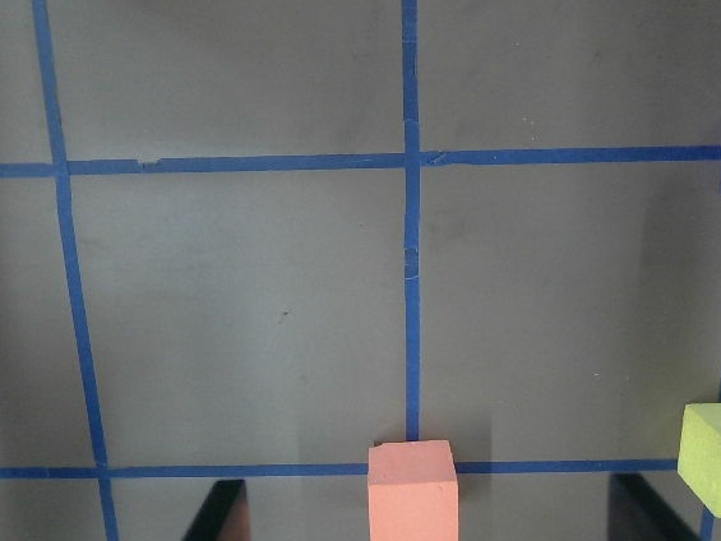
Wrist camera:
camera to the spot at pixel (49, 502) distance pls 18.9 inches.
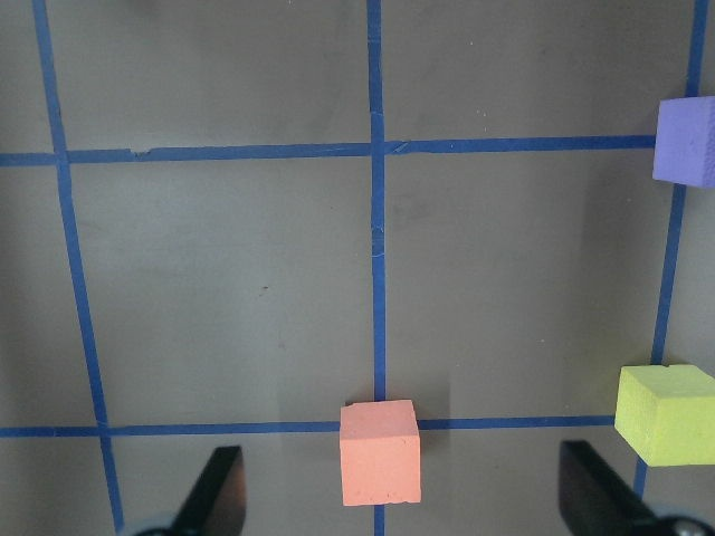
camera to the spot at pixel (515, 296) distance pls 16.8 inches.
